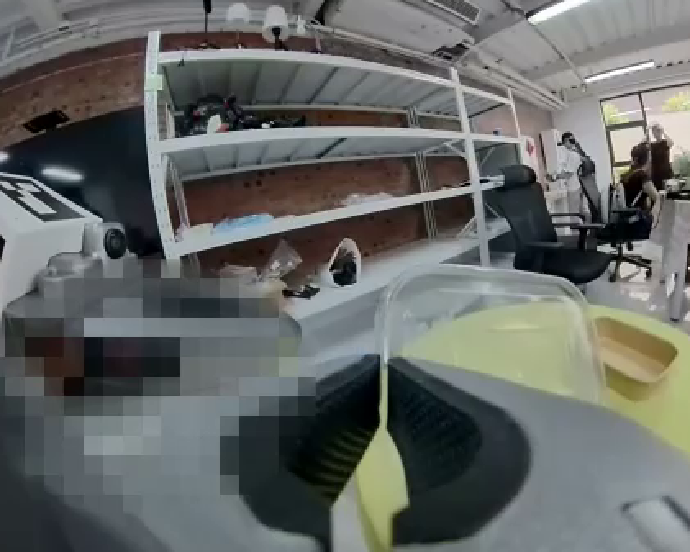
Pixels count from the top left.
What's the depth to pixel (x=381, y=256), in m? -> Depth: 1.943 m.
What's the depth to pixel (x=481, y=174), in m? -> Depth: 2.573 m.
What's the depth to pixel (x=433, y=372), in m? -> Depth: 0.080 m.
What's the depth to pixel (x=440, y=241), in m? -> Depth: 2.036 m.
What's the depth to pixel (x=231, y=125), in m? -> Depth: 1.030 m.
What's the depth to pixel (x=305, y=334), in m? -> Depth: 1.929 m.
